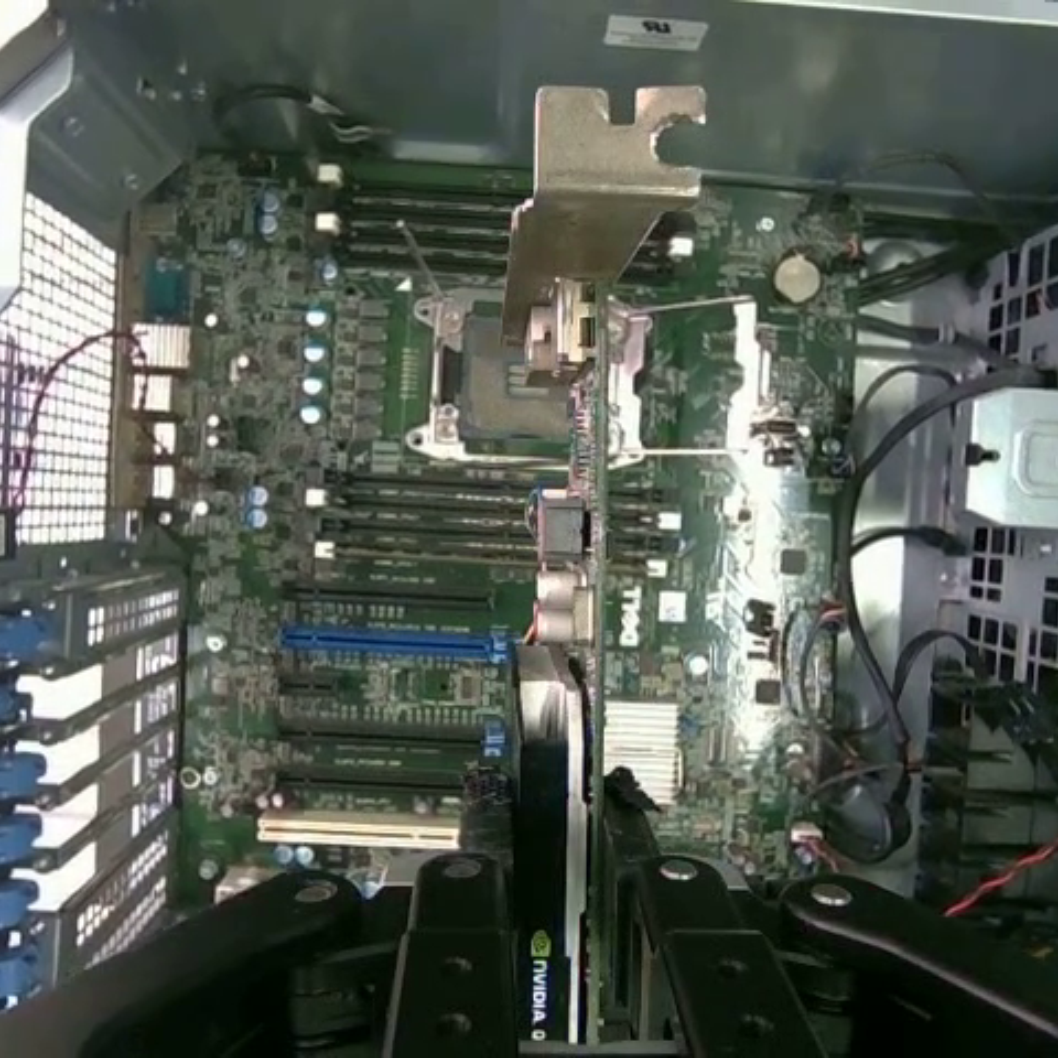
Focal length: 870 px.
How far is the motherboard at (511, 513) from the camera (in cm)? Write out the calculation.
True size ≈ 28.8 cm
Edge pixels: (171, 532), (832, 497)
Size in pixels = sqrt((832 - 171)^2 + (532 - 497)^2) = 662 px
Depth = focal length * true size / size in pixels = 870 * 28.8 / 662 = 37.8 cm
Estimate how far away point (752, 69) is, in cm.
28.5
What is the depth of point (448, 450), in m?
0.374
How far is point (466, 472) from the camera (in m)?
0.375
